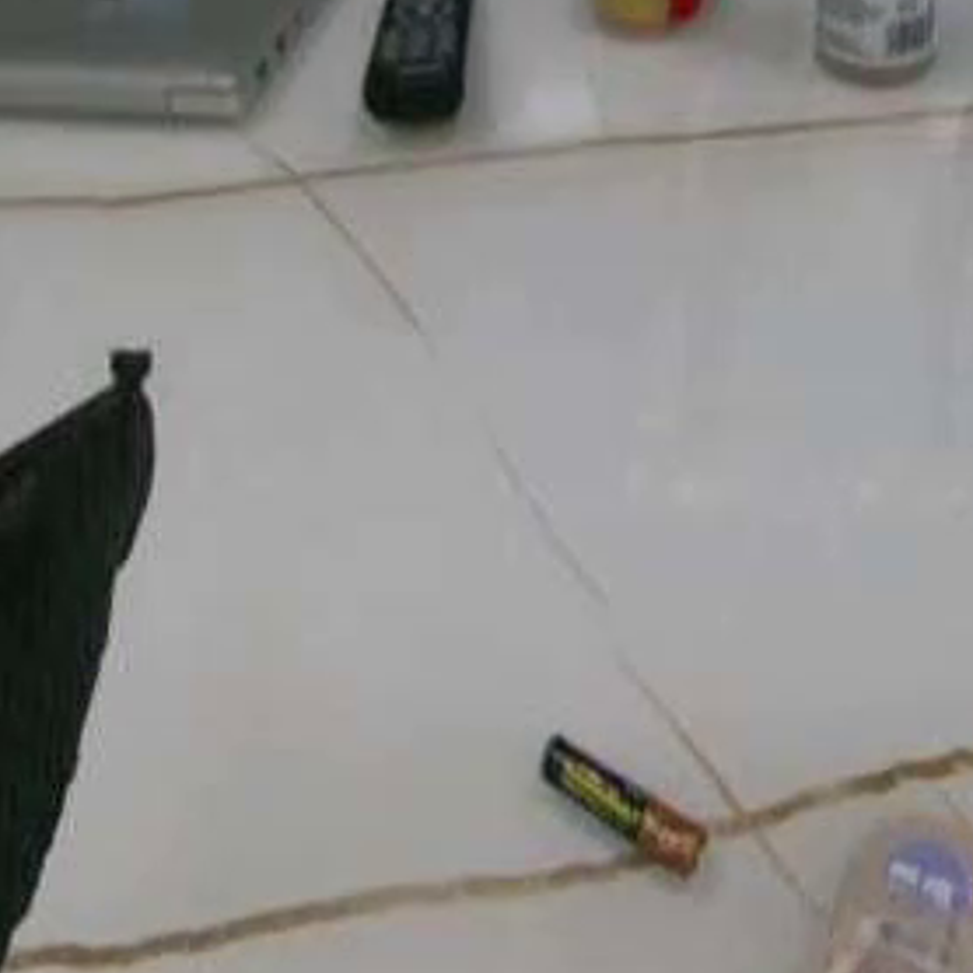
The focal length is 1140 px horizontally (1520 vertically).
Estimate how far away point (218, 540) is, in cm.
35.8
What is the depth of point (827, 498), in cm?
34.6
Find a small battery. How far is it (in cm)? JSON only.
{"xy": [621, 806], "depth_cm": 27.6}
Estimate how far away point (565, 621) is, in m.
0.324
